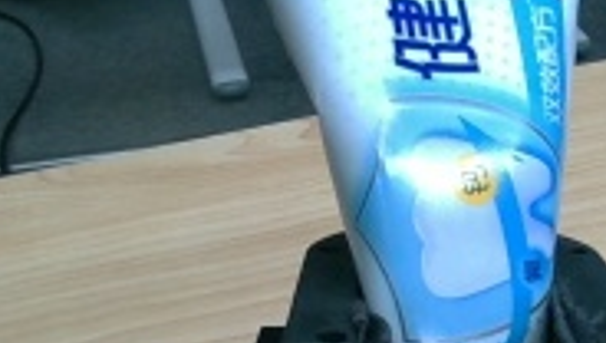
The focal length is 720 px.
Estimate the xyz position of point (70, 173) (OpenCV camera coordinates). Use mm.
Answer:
(-113, 2, 367)

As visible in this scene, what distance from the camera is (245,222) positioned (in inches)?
13.60

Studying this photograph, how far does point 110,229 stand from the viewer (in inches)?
13.45

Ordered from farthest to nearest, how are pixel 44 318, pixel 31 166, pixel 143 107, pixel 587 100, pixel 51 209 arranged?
1. pixel 143 107
2. pixel 31 166
3. pixel 587 100
4. pixel 51 209
5. pixel 44 318

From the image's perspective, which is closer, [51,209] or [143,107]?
[51,209]

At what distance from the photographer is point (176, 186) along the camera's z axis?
36.2cm

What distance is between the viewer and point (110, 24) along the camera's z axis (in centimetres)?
158.3

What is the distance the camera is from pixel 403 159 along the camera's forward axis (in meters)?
0.082

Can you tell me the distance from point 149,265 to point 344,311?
255 mm

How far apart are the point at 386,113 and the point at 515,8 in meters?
0.021

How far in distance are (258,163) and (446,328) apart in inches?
11.64

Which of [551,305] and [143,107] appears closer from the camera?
[551,305]

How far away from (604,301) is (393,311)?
2.6 centimetres

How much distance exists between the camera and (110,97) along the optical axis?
142.4 centimetres

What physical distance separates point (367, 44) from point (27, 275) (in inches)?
10.90

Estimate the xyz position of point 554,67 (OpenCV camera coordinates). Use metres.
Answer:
(0.031, -0.013, 0.087)

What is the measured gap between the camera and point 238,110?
1409mm

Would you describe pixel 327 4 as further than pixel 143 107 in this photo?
No

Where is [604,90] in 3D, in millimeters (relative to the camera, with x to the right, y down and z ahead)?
(181, -48, 420)

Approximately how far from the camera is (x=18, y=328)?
30.4cm

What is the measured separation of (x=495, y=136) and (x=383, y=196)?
0.050 ft

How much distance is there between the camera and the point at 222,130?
1.368 metres

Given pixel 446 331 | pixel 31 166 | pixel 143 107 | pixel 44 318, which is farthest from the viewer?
pixel 143 107
